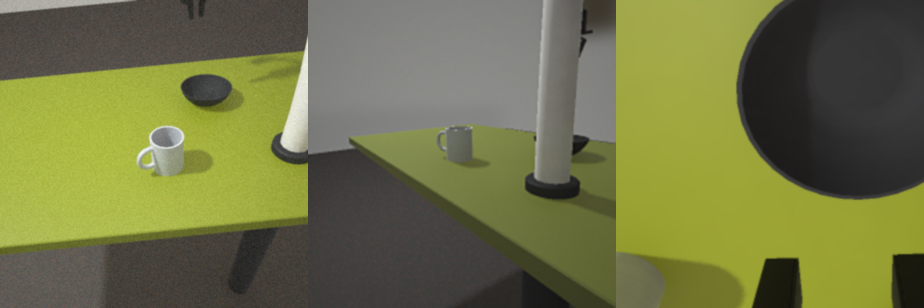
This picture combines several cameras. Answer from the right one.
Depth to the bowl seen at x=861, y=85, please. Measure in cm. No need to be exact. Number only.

30

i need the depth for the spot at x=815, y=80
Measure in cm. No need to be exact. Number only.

31

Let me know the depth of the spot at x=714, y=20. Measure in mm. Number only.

296

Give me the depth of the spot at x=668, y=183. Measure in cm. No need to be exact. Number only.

37

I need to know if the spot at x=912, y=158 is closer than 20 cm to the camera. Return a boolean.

false

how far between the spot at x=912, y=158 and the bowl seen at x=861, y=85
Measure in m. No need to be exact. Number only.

0.06

